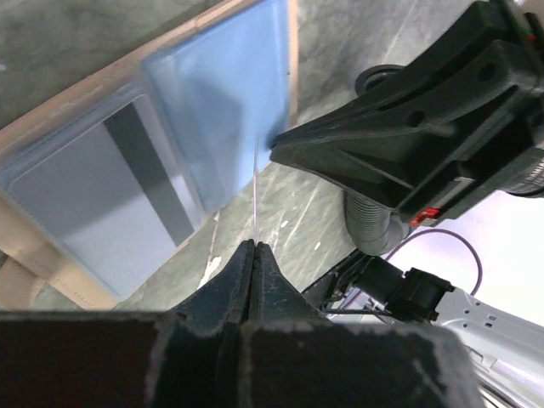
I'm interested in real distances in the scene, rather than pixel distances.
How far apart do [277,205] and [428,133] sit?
0.422ft

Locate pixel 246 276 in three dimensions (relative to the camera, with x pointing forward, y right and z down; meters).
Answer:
(0.104, -0.007, 0.021)

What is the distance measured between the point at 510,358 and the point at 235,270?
0.463m

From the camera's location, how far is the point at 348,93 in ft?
0.924

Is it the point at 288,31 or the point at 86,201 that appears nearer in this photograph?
the point at 86,201

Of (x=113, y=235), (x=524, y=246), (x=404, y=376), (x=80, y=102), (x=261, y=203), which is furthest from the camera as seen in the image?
(x=524, y=246)

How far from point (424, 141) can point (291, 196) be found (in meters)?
0.125

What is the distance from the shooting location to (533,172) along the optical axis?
0.177 m

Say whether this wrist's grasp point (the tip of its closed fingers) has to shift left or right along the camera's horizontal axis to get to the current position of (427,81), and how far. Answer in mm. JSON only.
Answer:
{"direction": "right", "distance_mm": 79}

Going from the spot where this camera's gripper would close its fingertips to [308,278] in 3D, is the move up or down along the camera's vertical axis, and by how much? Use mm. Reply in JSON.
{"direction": "down", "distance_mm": 70}

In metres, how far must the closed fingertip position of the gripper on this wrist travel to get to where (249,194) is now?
0.095

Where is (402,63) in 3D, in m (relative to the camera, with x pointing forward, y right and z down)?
(0.334, 0.119, -0.128)

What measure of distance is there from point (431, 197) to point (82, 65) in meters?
0.166

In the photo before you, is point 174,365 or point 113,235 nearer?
point 174,365

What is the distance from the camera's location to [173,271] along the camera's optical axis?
0.218 m

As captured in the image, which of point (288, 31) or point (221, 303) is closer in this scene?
point (221, 303)

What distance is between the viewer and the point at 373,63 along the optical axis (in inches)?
11.36

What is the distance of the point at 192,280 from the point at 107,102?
0.143m

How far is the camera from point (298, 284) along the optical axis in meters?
0.416

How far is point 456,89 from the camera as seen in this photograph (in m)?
0.154

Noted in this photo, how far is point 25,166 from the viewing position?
0.112 m

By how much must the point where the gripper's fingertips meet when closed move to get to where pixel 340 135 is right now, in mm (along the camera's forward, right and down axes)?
(39, 41, -53)

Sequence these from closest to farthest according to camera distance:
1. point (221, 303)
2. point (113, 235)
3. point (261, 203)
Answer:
1. point (221, 303)
2. point (113, 235)
3. point (261, 203)

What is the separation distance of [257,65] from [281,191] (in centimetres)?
11.8

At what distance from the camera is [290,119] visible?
22.6cm

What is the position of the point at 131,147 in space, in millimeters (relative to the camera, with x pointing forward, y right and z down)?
(138, -53, -21)

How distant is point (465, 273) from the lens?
790mm
